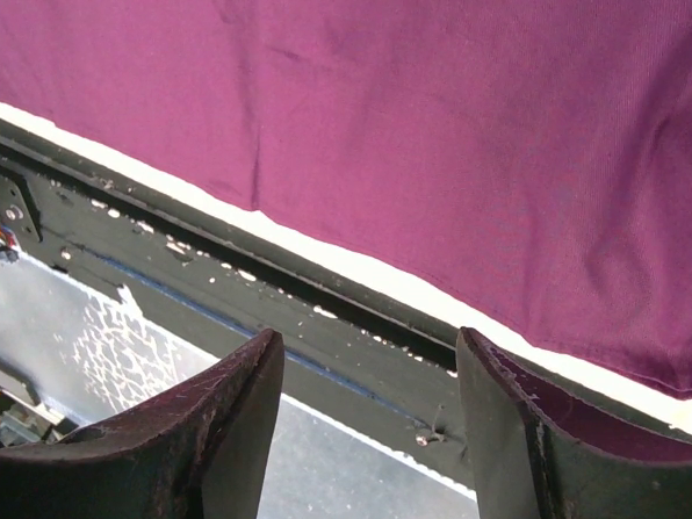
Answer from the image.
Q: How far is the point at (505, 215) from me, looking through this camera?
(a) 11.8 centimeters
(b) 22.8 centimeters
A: b
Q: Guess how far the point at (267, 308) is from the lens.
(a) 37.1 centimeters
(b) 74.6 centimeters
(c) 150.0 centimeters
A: a
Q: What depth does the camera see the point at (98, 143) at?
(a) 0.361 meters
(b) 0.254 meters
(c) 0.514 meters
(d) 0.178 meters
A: a
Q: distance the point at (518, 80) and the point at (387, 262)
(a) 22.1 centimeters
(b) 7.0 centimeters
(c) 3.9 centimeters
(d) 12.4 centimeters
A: d
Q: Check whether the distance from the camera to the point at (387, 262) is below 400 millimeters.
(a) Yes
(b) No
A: a
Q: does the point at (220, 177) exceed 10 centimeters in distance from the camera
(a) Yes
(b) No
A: a
